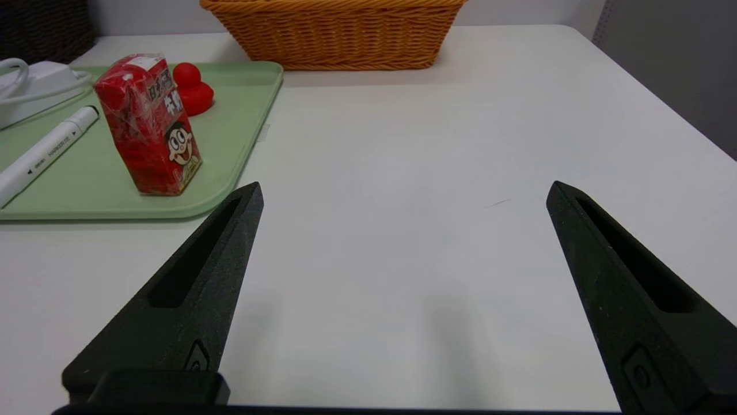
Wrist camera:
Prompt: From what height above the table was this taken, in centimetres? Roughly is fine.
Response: 18

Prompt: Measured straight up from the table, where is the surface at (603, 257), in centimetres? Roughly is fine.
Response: 11

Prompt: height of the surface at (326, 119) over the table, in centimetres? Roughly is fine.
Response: 0

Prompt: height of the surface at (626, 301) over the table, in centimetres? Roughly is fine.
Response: 11

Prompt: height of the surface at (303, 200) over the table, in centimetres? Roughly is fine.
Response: 0

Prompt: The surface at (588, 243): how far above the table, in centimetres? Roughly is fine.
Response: 11

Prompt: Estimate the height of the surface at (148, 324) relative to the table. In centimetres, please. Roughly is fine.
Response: 12

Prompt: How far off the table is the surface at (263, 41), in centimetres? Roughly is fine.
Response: 4

